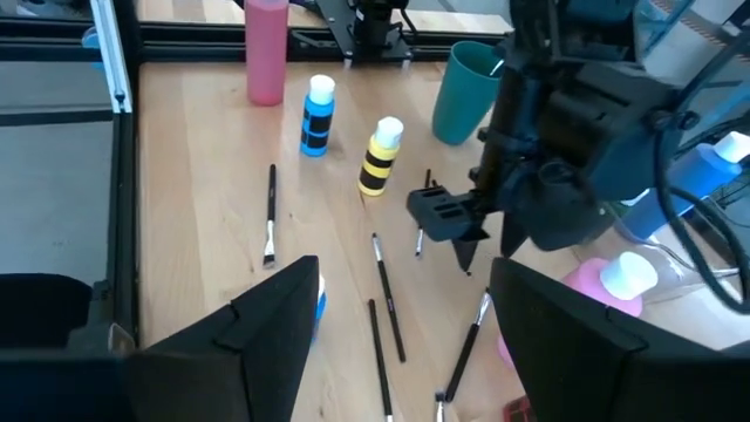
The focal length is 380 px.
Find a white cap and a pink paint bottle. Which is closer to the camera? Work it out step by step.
White cap: pixel (628, 276), depth: about 25.5 cm
Pink paint bottle: pixel (266, 89), depth: about 50.2 cm
Depths: 25.5 < 50.2
Answer: white cap
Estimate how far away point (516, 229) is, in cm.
38.9
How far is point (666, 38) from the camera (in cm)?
343.2
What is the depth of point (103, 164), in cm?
137.4
